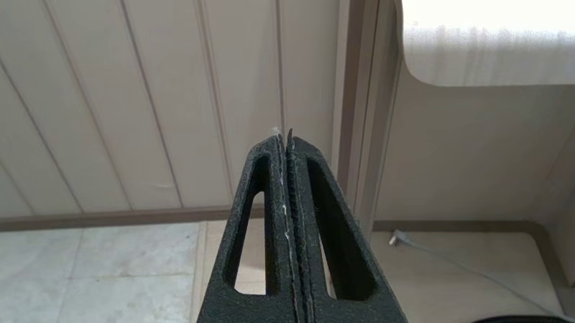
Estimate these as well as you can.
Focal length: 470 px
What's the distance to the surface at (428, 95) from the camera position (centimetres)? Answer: 84.1 cm
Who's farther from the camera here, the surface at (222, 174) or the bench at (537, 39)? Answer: the surface at (222, 174)
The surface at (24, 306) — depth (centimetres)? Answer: 94.0 cm
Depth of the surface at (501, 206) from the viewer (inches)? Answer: 41.5 in
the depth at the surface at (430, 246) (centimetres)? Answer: 106.3 cm
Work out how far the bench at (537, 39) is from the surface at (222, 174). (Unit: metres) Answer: 0.728 m
